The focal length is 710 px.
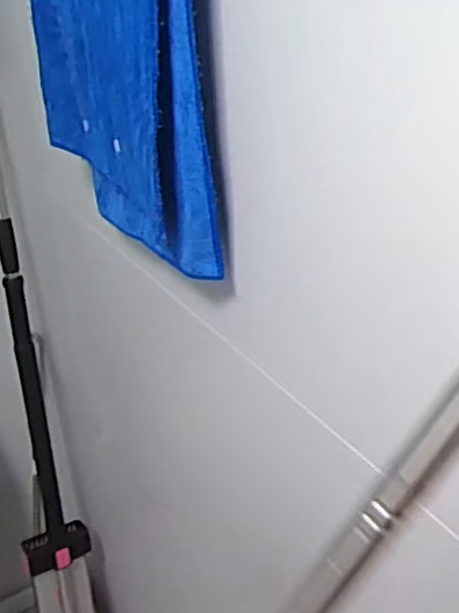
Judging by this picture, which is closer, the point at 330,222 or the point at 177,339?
the point at 330,222

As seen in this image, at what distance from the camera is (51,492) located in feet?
3.87

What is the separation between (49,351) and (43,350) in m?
0.01

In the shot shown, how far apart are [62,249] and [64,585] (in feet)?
1.93

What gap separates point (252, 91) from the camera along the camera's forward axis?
51.2cm

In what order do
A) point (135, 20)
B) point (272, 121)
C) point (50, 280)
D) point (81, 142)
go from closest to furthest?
1. point (135, 20)
2. point (272, 121)
3. point (81, 142)
4. point (50, 280)

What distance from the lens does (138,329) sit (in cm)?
127.1

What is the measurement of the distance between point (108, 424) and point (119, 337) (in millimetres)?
193

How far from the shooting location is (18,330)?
3.514ft

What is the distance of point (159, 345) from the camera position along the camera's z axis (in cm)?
130.5

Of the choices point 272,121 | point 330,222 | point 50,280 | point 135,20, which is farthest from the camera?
point 50,280

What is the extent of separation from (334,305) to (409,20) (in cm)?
23.3

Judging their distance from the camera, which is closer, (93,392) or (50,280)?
(50,280)

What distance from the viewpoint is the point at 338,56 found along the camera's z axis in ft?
1.73

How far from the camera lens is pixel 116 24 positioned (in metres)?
0.50

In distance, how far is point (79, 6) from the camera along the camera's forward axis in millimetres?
553

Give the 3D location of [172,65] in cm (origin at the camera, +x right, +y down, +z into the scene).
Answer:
(-3.9, -16.4, 47.7)

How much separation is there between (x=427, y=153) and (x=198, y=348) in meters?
0.82

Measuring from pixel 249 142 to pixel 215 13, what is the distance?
96 millimetres

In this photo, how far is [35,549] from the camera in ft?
3.83

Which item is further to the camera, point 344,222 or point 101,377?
point 101,377

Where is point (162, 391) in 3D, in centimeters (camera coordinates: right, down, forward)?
(-13.0, 16.4, 135.7)

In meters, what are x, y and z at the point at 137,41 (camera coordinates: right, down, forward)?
(-0.063, -0.183, 0.480)
